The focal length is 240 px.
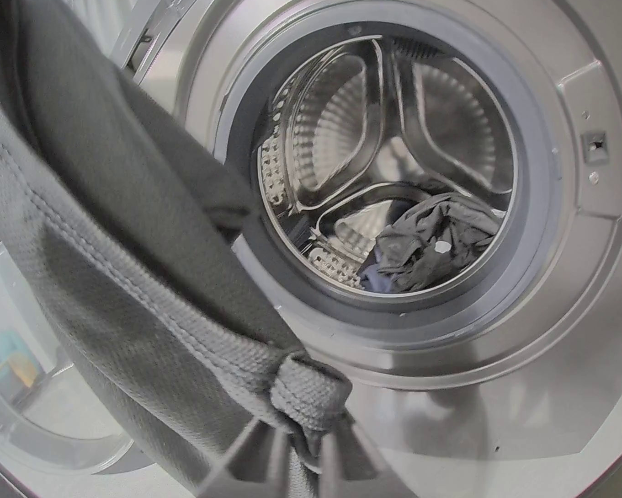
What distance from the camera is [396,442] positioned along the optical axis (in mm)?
329

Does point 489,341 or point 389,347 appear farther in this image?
point 389,347

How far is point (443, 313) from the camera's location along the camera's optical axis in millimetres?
221

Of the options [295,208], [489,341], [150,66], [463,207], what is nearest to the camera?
[489,341]

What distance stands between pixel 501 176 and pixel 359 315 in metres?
0.372

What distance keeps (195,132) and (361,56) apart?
34.3 cm

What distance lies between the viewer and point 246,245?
0.284 metres

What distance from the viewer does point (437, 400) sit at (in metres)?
0.242

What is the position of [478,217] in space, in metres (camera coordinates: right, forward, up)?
(0.233, 0.292, 0.047)

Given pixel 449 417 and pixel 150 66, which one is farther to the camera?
pixel 449 417

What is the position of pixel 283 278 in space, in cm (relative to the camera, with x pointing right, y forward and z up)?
(-3.6, 30.5, -3.8)

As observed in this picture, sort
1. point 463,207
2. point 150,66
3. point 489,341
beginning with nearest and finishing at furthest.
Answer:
point 489,341 → point 150,66 → point 463,207

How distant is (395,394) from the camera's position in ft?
0.894

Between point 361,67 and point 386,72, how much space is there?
52mm

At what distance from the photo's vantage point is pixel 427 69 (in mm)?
340

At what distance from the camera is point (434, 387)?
0.770ft

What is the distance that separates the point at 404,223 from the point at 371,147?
0.163 m

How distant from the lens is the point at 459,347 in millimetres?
206

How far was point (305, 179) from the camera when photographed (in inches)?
21.30

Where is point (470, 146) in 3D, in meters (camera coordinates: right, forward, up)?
(0.286, 0.364, 0.187)

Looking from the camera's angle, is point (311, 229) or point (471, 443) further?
point (311, 229)

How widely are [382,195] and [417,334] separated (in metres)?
0.307

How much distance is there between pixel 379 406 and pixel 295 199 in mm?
464
